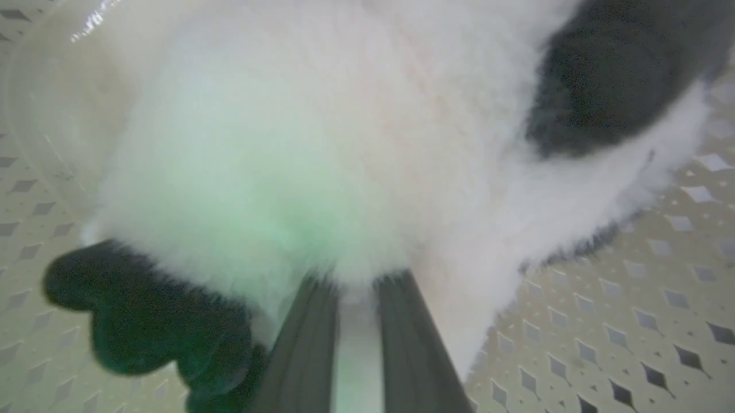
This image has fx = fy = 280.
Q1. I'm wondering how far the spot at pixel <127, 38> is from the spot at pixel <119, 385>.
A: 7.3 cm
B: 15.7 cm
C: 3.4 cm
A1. B

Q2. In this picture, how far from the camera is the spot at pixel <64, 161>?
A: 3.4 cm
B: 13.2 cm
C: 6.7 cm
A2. B

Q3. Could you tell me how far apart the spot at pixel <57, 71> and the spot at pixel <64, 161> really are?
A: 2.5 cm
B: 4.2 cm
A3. B

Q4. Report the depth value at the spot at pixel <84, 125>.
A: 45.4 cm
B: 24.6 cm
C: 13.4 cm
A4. C

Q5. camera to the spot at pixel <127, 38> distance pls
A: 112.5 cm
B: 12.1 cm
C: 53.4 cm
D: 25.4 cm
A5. B

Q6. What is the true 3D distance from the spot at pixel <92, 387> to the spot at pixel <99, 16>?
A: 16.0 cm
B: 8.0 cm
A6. A

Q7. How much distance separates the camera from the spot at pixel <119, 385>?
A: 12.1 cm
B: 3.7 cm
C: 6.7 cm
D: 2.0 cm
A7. A

